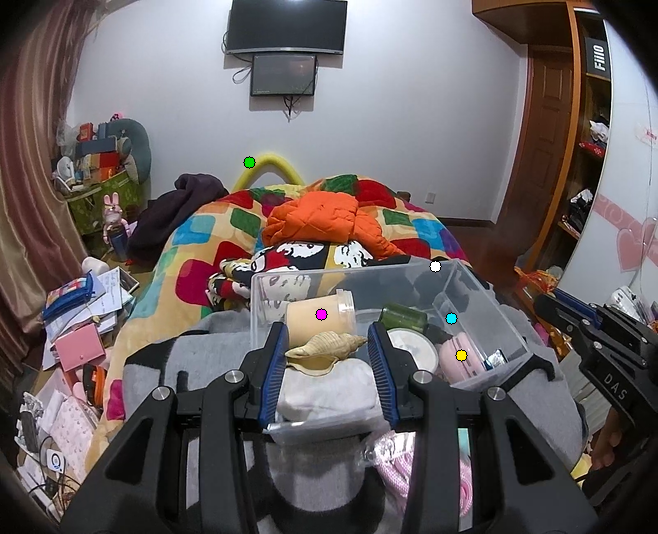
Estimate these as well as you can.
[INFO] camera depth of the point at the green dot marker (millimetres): 1545
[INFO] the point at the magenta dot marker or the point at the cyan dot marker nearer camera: point at the magenta dot marker
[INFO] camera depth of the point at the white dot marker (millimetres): 295
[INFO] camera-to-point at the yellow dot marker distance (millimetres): 201
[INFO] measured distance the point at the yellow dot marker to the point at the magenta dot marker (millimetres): 138
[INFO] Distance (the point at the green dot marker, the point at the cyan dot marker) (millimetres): 1615
